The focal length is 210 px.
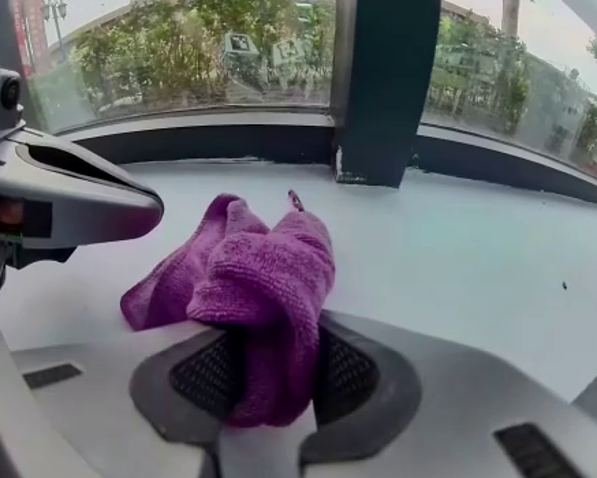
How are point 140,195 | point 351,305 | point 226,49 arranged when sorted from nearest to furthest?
point 140,195 < point 351,305 < point 226,49

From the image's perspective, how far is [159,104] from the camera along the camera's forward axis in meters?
0.264

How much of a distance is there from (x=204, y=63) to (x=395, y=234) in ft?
1.150

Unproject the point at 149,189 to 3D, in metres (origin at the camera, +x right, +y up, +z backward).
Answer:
(-0.101, 0.031, -0.117)

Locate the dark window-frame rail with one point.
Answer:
[187,142]

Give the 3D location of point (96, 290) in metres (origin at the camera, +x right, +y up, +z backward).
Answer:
(-0.165, -0.050, -0.127)

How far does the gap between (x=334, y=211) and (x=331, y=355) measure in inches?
5.59

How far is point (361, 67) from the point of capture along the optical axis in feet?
0.454

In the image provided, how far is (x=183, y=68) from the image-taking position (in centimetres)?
22.8

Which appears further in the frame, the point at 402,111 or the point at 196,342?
the point at 402,111

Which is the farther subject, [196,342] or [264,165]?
[264,165]

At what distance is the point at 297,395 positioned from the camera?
88 mm

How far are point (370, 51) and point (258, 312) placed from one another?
206 mm

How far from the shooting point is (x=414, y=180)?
24.4 cm

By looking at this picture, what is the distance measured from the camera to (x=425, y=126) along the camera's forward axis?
25.8cm

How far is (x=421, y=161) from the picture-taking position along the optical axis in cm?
25.3

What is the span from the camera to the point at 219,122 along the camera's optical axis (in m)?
0.230
